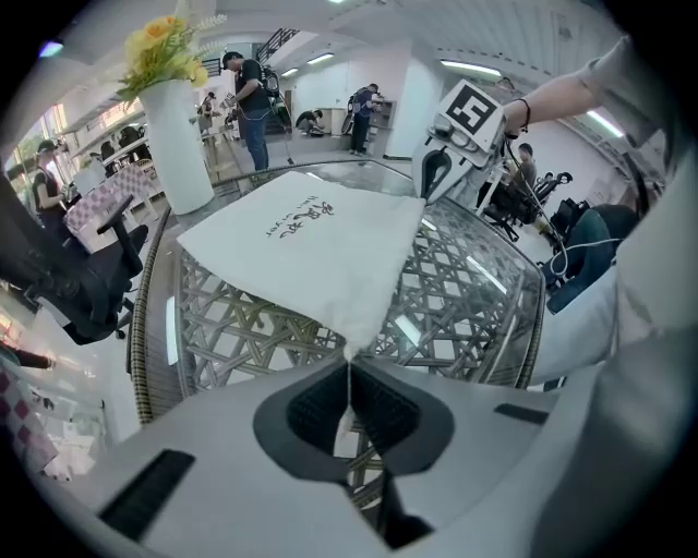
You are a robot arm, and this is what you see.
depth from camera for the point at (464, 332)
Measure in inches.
approx. 6.0 in
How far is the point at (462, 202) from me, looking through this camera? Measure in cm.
approx. 161.8 cm
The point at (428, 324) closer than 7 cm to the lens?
no
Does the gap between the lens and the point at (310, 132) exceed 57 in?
yes
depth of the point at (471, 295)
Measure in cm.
approx. 18.7 cm
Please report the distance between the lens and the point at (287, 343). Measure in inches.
approx. 5.3 in
